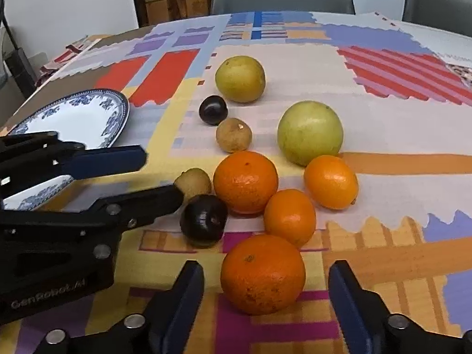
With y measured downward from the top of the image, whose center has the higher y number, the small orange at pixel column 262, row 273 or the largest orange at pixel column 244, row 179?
the small orange
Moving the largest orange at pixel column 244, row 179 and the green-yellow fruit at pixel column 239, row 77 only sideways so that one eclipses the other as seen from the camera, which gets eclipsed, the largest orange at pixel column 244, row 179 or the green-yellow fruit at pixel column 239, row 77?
the green-yellow fruit
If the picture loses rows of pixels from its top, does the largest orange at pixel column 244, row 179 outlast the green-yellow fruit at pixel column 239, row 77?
yes
